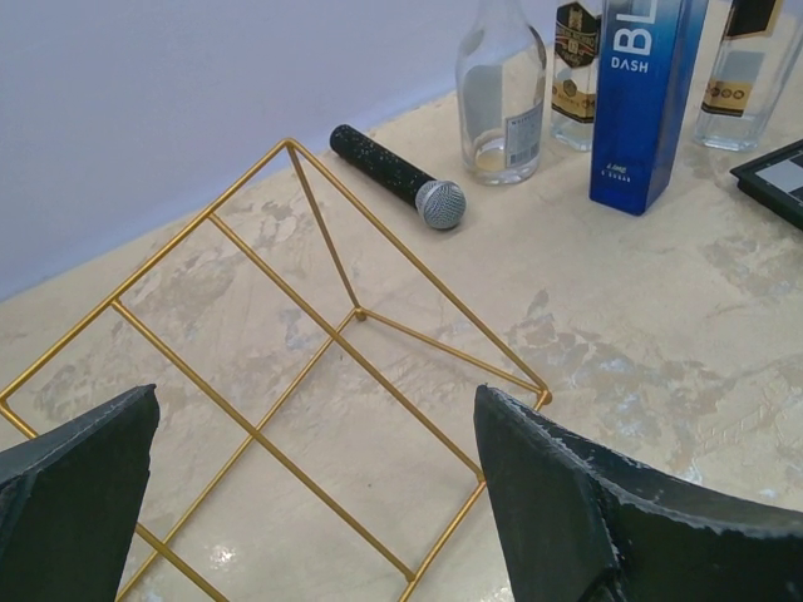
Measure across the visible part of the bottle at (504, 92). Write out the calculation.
Physical span ≈ 8.8 cm
Endpoints: (457, 92), (543, 92)
Span in the image = 543 - 457 = 86 px
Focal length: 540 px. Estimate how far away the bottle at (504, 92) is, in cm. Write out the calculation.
Depth = focal length * physical span / span in the image = 540 * 8.8 / 86 = 55.3 cm
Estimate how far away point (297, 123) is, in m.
0.734
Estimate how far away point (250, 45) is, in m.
0.646
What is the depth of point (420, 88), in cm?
77.6
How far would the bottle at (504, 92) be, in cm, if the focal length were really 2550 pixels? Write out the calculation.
Depth = focal length * physical span / span in the image = 2550 * 8.8 / 86 = 260.9 cm
